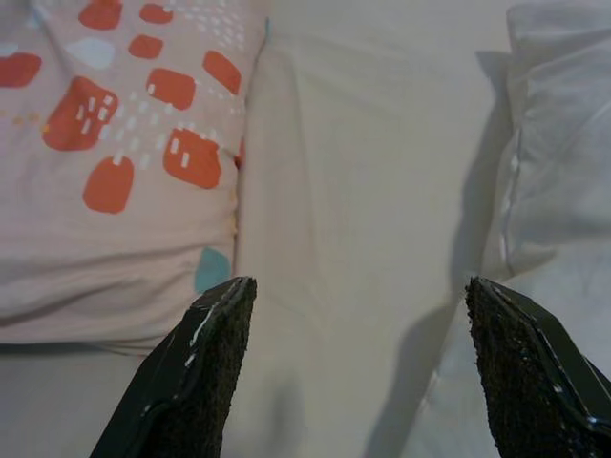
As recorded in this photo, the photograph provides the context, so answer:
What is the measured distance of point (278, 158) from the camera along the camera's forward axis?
0.545 meters

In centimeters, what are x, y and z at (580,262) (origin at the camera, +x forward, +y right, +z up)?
(25.1, 17.5, -1.9)

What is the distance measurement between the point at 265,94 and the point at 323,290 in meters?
0.357

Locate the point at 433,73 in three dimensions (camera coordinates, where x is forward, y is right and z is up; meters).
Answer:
(0.589, 0.189, 0.242)

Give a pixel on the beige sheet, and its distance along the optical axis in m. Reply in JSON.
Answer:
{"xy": [363, 173], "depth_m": 0.507}

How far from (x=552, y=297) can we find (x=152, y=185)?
355 millimetres

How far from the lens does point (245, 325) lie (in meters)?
0.107

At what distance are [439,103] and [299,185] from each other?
0.776 feet

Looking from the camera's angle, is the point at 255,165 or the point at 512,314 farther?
the point at 255,165

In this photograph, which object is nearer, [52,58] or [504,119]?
[52,58]

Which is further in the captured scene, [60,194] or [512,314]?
[60,194]

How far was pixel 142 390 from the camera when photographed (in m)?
0.068

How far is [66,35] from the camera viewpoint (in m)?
0.446

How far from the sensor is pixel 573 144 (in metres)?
0.313

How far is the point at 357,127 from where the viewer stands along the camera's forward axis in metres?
0.554

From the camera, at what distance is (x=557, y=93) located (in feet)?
1.191

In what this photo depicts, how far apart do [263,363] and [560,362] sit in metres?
0.357

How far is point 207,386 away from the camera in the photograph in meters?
0.077
